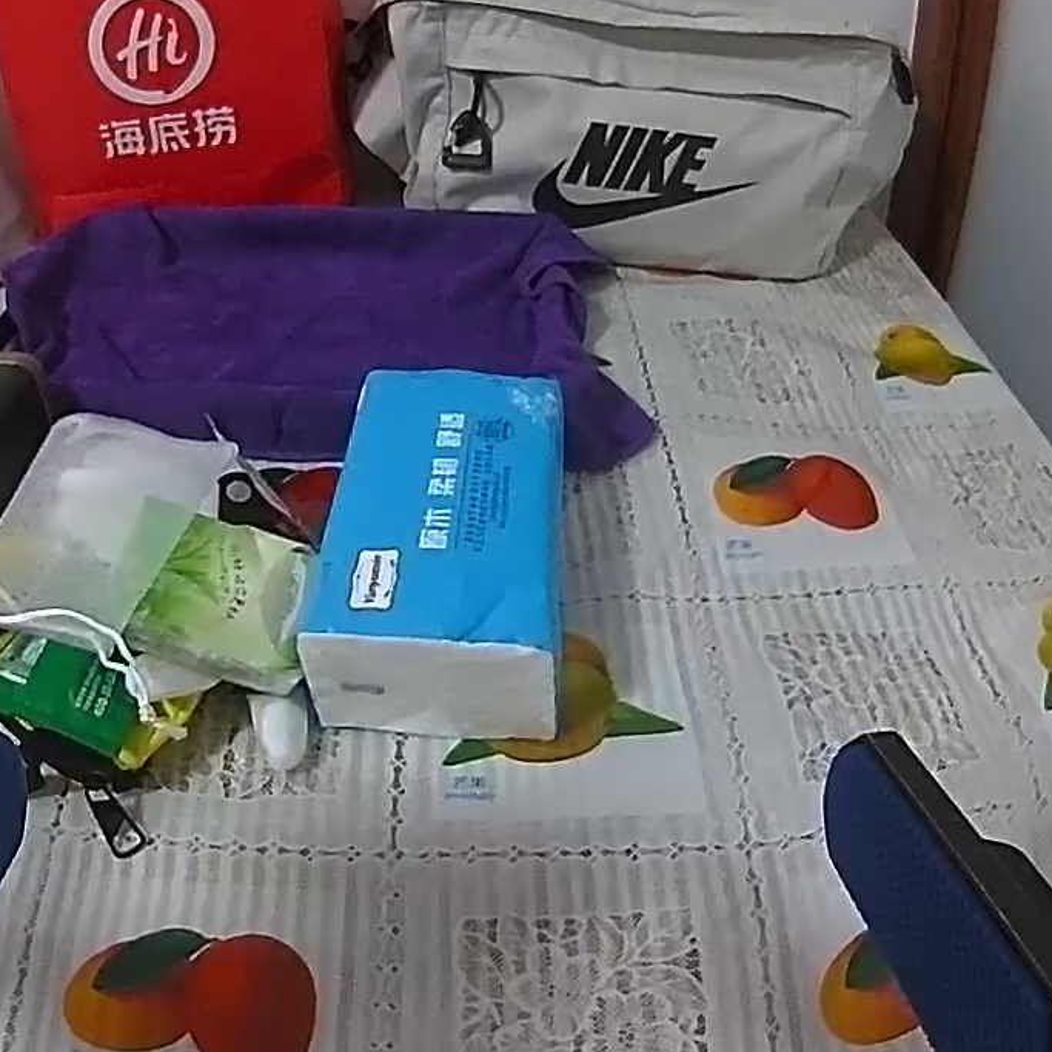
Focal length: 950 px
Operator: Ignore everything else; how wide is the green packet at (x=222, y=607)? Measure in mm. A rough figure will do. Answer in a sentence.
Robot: My estimate is 53 millimeters.
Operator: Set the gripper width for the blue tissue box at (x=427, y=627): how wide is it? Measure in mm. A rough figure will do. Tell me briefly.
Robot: 86 millimeters
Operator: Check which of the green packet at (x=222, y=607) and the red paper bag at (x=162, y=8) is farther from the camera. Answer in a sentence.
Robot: My answer is the red paper bag.
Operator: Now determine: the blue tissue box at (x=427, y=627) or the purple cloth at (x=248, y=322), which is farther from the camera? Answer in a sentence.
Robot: The farther one is the purple cloth.
